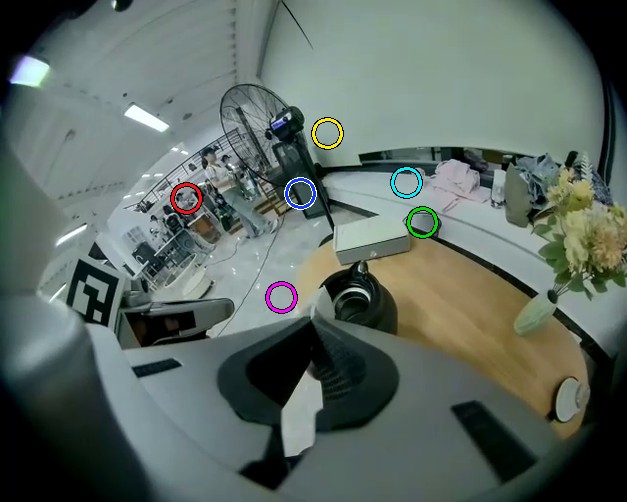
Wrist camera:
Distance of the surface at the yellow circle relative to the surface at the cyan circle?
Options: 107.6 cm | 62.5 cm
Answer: 107.6 cm
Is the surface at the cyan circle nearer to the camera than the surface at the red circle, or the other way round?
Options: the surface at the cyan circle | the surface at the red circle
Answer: the surface at the cyan circle
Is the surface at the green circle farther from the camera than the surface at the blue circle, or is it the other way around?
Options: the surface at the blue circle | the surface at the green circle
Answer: the surface at the blue circle
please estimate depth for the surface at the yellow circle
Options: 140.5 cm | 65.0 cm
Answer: 140.5 cm
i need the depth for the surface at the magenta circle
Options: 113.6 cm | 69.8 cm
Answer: 113.6 cm
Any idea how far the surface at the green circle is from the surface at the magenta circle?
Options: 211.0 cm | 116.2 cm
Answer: 116.2 cm
